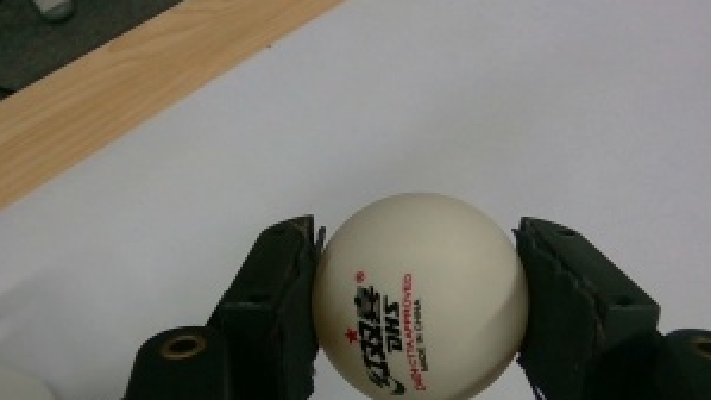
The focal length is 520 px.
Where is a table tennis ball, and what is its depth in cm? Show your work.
Pixel: (419, 284)
Endpoints: (312, 301), (526, 301)
Size in pixels = 526 - 312 = 214 px
Real size ≈ 3.7 cm
Distance from the camera = focal length * real size / size in pixels = 520 * 3.7 / 214 = 9.0 cm
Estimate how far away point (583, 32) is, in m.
0.356
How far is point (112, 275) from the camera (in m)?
0.284
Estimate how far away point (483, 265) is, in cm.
8.7
